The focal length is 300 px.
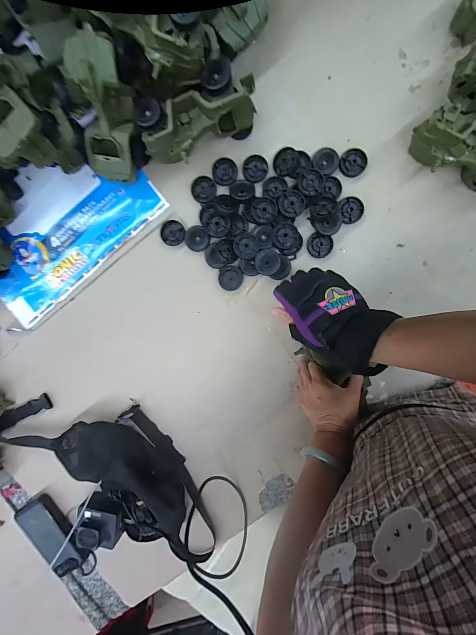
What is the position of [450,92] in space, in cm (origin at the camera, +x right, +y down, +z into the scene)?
(32.8, -34.6, 45.7)

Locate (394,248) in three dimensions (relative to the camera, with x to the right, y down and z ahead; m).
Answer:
(0.273, -0.120, 0.516)

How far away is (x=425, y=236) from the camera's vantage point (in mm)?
513

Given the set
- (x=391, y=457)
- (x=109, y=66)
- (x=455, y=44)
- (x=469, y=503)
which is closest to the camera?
(x=469, y=503)

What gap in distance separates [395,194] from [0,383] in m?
0.813

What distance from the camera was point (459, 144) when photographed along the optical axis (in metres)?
0.442

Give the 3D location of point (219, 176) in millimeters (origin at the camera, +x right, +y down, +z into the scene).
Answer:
(-32, -244, 513)

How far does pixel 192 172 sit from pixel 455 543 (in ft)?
1.800

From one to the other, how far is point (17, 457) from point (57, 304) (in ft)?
1.089

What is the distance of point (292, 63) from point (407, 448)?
59.8 centimetres

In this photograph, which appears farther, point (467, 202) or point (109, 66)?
point (467, 202)

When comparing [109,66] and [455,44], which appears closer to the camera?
[109,66]

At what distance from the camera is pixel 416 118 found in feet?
1.620

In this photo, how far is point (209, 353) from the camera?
1.816 ft

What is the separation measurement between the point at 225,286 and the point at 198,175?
0.196m

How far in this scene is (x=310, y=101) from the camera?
0.508 meters

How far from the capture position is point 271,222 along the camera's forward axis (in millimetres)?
508

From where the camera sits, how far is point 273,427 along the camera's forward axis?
55.8cm

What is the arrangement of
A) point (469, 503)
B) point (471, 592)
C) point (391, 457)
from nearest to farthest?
point (471, 592) < point (469, 503) < point (391, 457)

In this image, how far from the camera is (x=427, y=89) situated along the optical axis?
0.495m

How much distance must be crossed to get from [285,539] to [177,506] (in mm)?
266

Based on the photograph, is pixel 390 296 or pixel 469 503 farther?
pixel 390 296

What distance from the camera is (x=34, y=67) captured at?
0.473 meters
